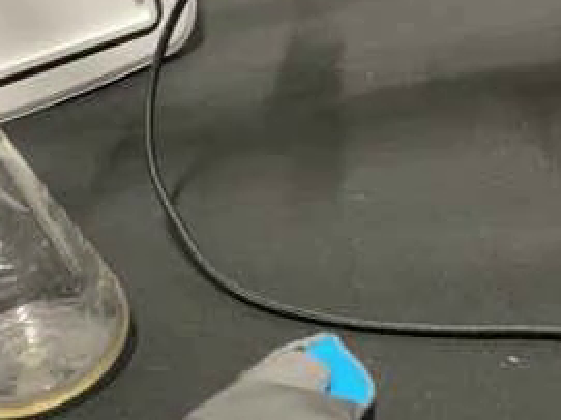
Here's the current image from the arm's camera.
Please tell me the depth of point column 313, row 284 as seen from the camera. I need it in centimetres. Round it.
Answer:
36 cm
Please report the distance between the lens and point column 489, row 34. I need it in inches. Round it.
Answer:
22 in
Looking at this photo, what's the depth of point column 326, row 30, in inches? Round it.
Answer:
25 in
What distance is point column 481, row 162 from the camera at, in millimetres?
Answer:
424 mm
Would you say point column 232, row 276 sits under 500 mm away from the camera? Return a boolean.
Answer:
true
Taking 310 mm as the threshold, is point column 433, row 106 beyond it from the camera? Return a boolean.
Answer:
true
